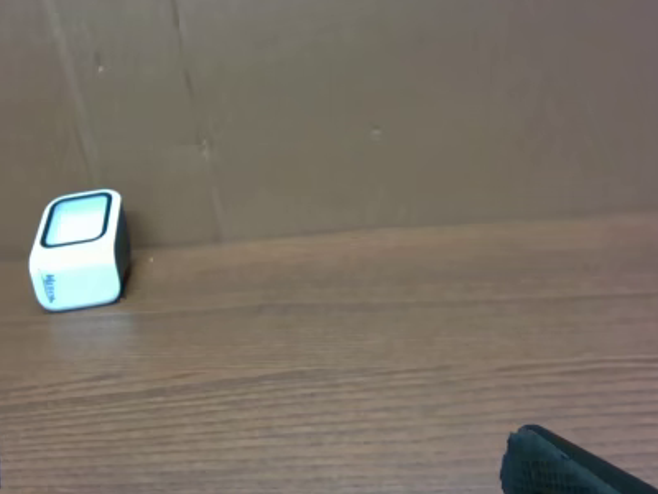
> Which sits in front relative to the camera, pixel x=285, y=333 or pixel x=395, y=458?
pixel x=395, y=458
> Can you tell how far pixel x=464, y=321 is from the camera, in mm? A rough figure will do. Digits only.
458
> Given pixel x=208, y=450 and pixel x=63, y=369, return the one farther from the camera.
pixel x=63, y=369
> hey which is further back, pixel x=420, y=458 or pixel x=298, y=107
pixel x=298, y=107
